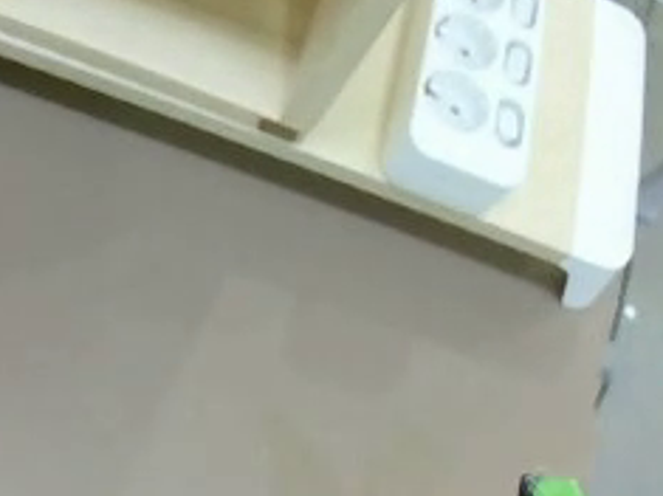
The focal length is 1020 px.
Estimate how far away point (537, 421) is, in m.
0.566
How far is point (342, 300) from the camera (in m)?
0.567
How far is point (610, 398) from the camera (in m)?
1.595
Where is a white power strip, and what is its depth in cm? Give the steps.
Location: (466, 94)
Endpoints: (404, 54), (538, 76)
Size in the image = √((538 − 404)² + (76 − 54)²) = 136 px
Physical size ≈ 7.7 cm
Depth = focal length × physical size / size in the image = 1020 × 7.7 / 136 = 57.8 cm
